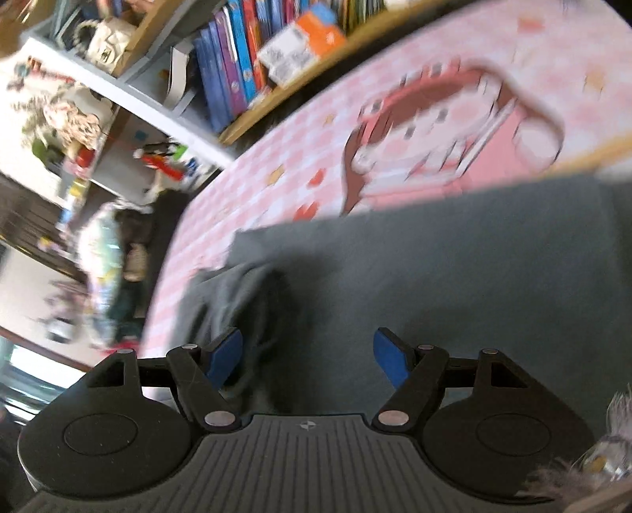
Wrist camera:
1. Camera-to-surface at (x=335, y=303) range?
20.7 centimeters
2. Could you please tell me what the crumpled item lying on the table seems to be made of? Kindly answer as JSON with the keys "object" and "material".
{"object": "crumpled item on the table", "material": "fabric"}
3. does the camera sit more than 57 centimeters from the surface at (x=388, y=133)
No
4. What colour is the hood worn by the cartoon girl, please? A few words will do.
Reddish pink
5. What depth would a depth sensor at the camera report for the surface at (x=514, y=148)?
16.2 centimeters
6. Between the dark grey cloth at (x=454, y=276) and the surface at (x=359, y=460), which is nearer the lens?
The surface at (x=359, y=460)
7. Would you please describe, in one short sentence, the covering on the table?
The table has a pink and white checked covering with a cartoon girl printed on it.
